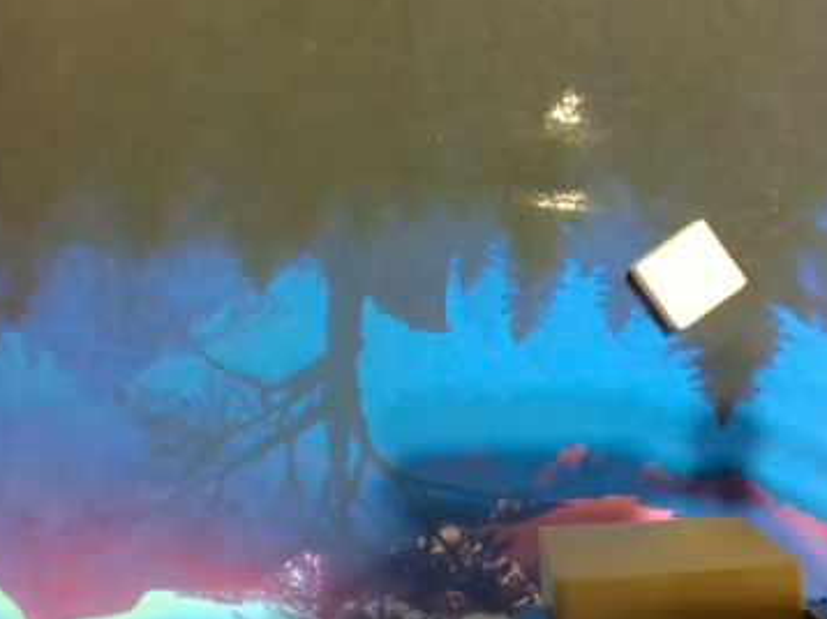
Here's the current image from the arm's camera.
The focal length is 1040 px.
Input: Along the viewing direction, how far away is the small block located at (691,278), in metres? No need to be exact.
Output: Roughly 0.39 metres from the viewpoint.
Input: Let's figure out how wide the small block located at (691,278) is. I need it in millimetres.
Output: Approximately 33 millimetres.
